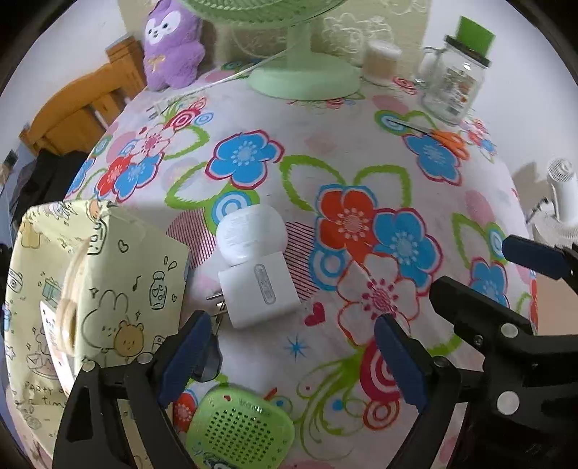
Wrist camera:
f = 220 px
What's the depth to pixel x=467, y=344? 13.7cm
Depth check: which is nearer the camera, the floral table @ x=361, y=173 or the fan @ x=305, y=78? The floral table
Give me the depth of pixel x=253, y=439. 11.3cm
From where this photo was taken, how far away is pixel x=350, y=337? 14.7cm
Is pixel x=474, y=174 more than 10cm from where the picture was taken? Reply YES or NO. YES
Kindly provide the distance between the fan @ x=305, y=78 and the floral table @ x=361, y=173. 17.6cm
